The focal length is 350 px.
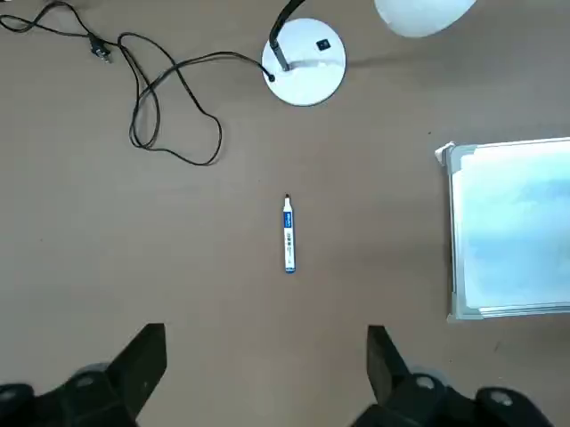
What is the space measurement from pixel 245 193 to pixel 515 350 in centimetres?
54.7

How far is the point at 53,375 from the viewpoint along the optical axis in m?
0.66

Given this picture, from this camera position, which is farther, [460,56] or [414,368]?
[414,368]

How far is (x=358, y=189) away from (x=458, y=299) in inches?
9.96

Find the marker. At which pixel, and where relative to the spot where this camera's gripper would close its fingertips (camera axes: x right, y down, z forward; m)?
(288, 232), offset (0.011, -0.026, 0.444)

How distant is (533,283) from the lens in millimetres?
579

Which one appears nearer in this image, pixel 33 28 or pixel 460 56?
pixel 460 56

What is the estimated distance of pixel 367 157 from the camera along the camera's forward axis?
0.59 metres

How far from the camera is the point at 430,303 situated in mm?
602

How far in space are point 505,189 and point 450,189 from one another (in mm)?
91

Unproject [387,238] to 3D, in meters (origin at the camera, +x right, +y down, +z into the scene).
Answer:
(0.175, 0.035, 0.598)

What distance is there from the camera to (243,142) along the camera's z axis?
0.60 metres

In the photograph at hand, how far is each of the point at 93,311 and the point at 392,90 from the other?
66.7cm

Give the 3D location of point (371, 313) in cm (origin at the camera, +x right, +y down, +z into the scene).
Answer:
(15.1, 16.8, 60.9)

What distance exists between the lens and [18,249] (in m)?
0.64

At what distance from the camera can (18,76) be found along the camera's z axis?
2.010 ft

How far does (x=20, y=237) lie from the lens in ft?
2.09
